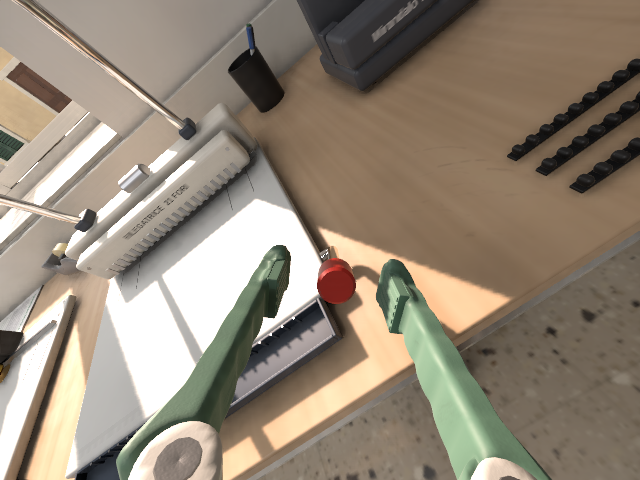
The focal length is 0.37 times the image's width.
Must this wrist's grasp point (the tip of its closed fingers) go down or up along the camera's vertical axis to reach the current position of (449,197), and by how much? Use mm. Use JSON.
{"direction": "up", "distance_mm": 65}

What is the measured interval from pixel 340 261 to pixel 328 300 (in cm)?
2.7

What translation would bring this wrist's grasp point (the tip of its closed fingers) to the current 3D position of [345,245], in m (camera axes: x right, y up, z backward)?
(0.018, 0.018, -0.105)

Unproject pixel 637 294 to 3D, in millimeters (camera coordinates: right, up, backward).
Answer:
(862, -148, -701)

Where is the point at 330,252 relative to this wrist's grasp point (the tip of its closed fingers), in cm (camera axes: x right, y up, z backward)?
(0.0, 1.3, -5.4)

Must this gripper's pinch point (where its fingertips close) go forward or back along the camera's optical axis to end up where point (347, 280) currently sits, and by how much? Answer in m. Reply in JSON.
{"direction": "back", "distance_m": 0.019}

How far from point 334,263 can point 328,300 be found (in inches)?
0.91

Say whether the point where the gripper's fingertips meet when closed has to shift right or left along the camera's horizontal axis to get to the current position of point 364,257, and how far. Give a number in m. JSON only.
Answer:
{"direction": "right", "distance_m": 0.035}

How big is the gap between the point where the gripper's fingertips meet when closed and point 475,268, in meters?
0.118

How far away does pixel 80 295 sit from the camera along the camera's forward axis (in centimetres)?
57.6

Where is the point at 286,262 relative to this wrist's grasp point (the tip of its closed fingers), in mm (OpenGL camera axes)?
(-31, 10, 15)

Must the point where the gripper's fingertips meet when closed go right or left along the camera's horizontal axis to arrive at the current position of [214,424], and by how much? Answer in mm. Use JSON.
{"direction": "left", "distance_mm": 41}

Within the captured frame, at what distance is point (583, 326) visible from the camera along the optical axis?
0.722 m

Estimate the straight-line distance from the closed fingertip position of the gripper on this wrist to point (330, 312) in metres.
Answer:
0.081

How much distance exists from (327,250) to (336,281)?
101 mm

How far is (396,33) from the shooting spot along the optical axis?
14.30 inches

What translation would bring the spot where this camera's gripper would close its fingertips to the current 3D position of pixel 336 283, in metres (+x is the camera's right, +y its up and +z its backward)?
(0.000, -0.002, 0.019)

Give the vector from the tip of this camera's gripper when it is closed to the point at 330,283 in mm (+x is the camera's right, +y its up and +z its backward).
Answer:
(-3, -2, 19)

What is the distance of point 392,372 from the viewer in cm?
19.8

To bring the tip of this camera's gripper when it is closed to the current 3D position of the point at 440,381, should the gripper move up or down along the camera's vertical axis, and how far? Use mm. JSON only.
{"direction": "down", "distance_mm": 29}
